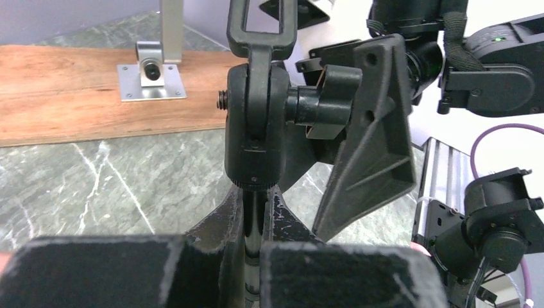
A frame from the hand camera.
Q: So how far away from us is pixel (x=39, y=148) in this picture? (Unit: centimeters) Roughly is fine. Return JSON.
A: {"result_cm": 35}
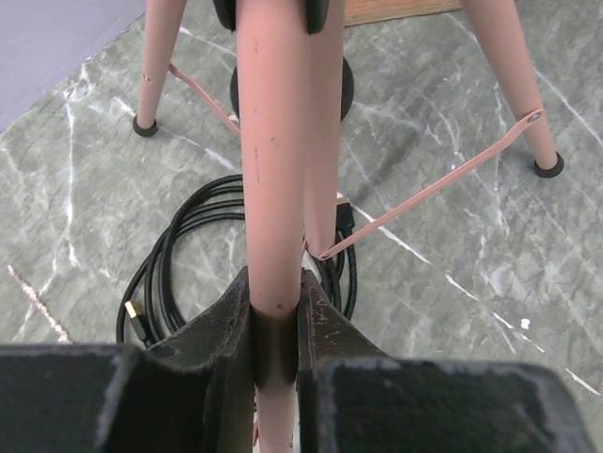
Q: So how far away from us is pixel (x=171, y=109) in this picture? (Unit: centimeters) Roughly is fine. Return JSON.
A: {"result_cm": 37}
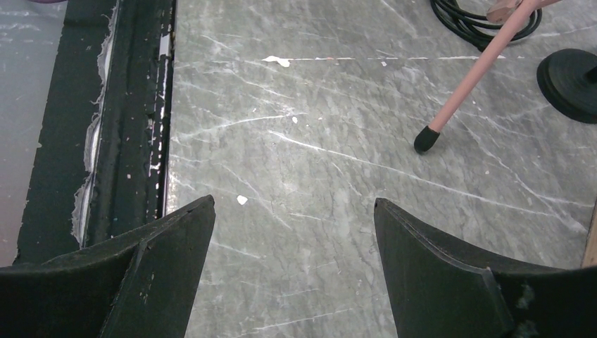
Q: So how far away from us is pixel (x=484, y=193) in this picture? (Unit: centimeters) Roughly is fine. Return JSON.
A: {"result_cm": 33}
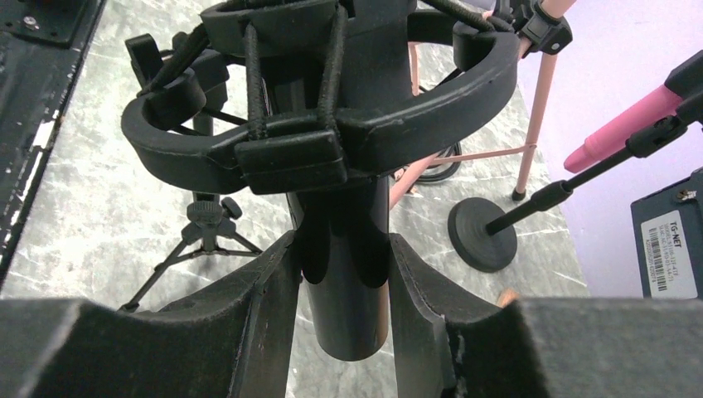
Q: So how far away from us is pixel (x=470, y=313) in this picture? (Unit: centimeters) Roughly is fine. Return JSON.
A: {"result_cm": 7}
